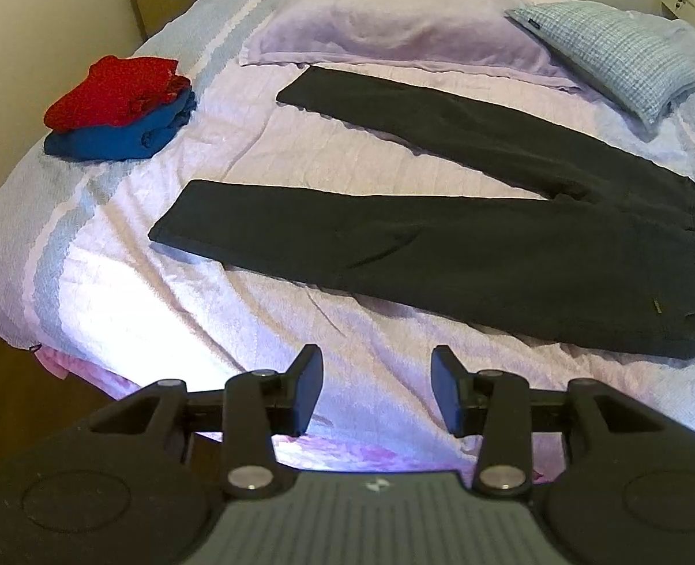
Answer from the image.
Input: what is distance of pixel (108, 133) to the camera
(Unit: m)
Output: 0.671 m
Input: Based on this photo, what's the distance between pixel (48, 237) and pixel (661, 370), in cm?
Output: 94.0 cm
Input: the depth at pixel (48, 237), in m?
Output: 0.587 m
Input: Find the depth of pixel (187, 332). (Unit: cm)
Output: 50.8 cm
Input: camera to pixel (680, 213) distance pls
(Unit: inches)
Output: 22.9 in
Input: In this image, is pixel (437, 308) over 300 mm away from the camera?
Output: yep
